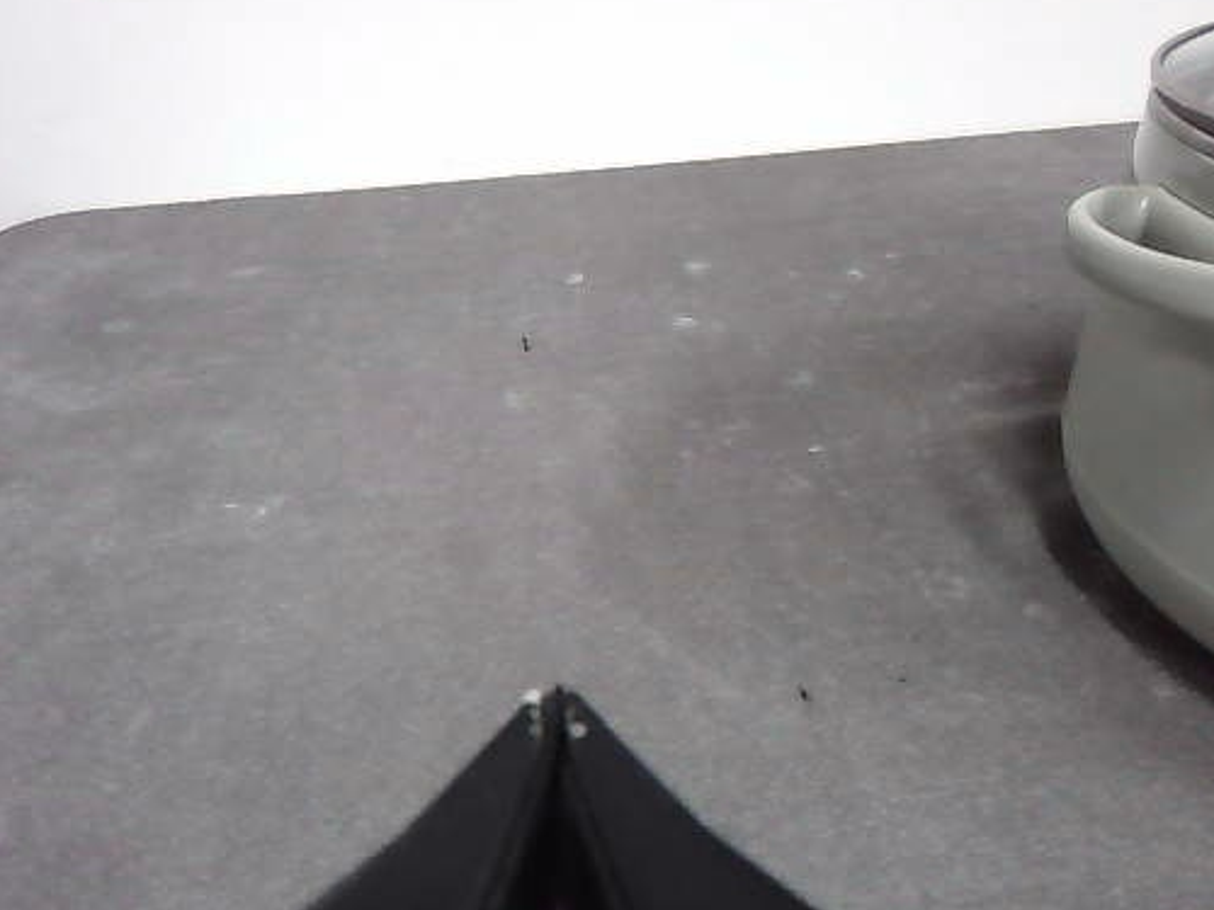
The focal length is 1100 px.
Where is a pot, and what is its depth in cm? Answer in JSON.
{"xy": [1193, 462], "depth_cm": 27.0}
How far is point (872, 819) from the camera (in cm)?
26.9
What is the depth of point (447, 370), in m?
0.502
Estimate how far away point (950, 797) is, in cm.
27.3
